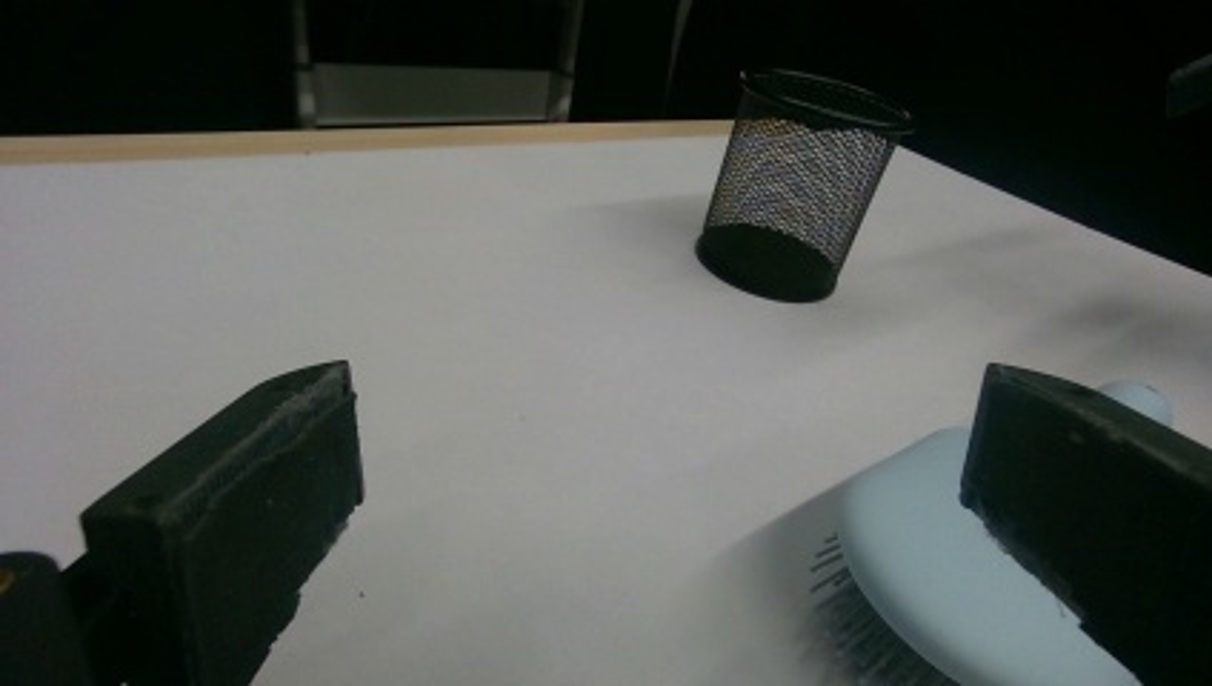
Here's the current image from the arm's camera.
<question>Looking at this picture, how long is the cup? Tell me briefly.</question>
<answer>Maybe 122 millimetres.</answer>
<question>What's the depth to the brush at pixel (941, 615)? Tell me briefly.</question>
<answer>137 millimetres or so.</answer>
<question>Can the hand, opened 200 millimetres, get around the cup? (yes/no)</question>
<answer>yes</answer>
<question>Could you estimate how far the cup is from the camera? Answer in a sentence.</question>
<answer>The cup sits about 282 millimetres away.</answer>
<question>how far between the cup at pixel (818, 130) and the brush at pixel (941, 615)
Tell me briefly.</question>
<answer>Around 216 millimetres, point to point.</answer>
